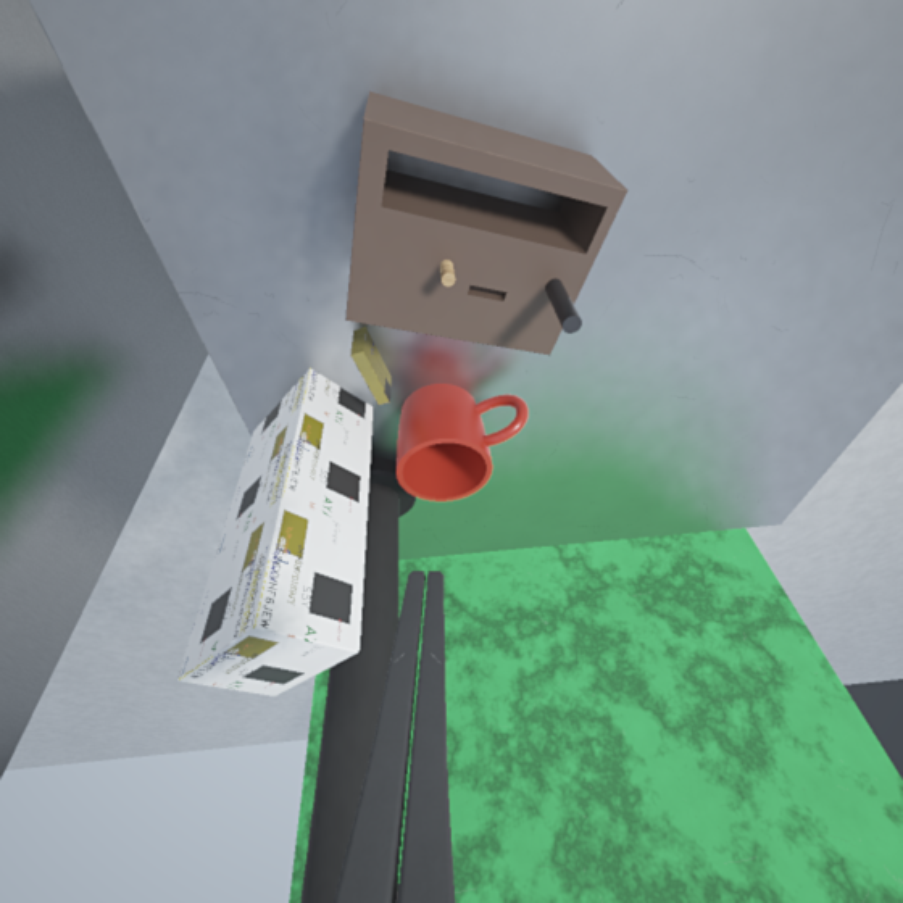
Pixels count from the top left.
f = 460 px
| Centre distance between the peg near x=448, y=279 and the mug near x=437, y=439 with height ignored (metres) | 0.170 |
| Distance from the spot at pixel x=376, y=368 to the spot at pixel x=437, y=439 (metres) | 0.073 |
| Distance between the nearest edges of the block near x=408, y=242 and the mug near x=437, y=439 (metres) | 0.064 |
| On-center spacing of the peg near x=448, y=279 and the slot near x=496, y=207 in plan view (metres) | 0.041 |
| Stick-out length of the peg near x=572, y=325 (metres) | 0.043 |
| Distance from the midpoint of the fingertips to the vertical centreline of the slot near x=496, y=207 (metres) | 0.056 |
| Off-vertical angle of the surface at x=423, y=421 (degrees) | 2 |
